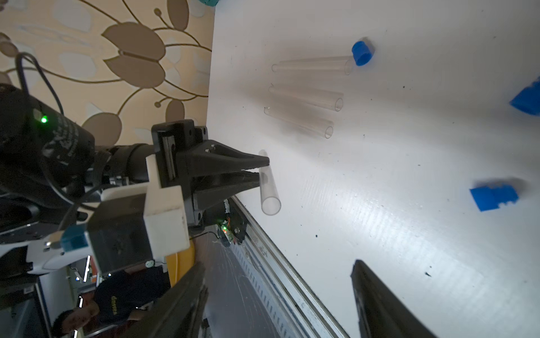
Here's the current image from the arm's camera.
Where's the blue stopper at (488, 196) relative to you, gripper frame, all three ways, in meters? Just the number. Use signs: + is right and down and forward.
0.146, -0.012, 0.046
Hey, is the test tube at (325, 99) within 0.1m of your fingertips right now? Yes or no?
No.
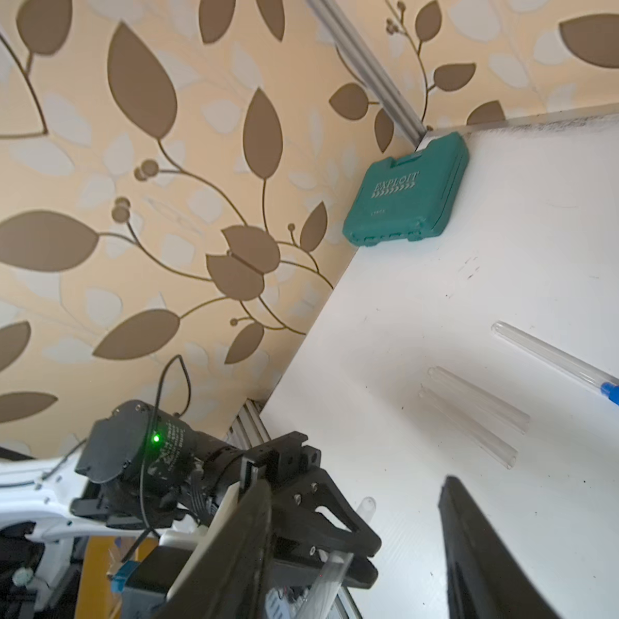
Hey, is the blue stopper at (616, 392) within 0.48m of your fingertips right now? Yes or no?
Yes.
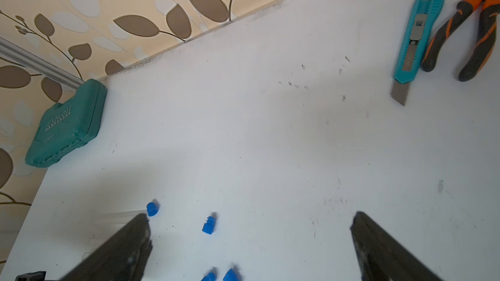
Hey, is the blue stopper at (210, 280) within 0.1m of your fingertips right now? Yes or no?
No.
